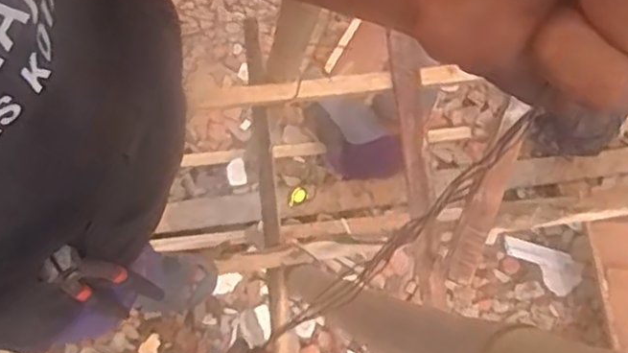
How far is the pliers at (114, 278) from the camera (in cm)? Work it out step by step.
Edges: (48, 259), (160, 302)
Actual size across the line of sight ≈ 9.6 cm
Apparent size = √((160 − 48)² + (302 − 259)²) = 120 px
Focal length ≈ 720 px
Depth = focal length × actual size / apparent size = 720 × 9.6 / 120 = 57.6 cm
